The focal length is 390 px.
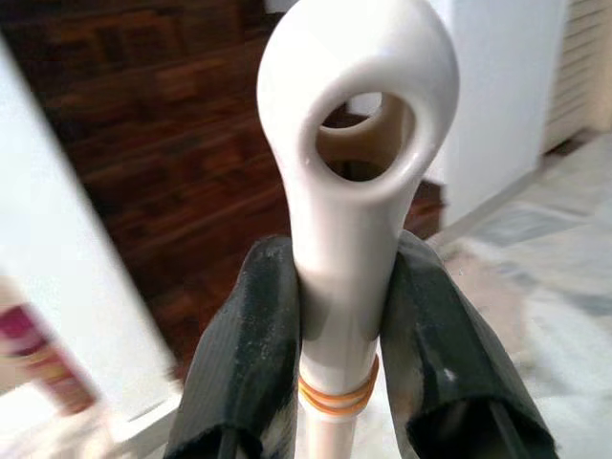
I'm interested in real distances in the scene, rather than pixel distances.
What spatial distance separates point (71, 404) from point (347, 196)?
1.090 metres

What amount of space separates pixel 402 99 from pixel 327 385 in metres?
0.074

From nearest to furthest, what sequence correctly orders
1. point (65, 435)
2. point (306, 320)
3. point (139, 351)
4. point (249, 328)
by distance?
1. point (249, 328)
2. point (306, 320)
3. point (139, 351)
4. point (65, 435)

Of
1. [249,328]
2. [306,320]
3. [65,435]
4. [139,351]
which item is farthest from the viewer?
[65,435]

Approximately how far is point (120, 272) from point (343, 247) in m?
0.693

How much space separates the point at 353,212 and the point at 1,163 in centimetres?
61.6

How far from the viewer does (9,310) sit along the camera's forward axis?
84.1 cm

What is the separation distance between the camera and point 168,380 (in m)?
0.796

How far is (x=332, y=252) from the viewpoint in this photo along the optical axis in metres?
0.070

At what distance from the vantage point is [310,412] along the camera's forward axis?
111mm

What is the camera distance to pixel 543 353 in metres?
0.871

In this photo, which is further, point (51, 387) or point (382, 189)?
point (51, 387)

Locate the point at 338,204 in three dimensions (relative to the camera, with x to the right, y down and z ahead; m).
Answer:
(0.005, -0.004, 0.063)

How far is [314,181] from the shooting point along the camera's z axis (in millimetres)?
62

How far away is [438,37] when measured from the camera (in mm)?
64

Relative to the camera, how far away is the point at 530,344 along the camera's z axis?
894 millimetres

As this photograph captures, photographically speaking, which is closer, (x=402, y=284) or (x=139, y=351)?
(x=402, y=284)

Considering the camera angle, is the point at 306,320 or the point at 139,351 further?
the point at 139,351

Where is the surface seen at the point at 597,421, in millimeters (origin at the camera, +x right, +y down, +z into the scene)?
(568, 383, 767)

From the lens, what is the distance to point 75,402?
0.899 metres

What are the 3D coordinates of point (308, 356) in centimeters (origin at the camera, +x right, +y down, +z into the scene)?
(0.0, 3.2, 9.5)

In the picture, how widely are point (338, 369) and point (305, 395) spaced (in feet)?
0.056

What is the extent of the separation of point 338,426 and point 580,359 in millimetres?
968
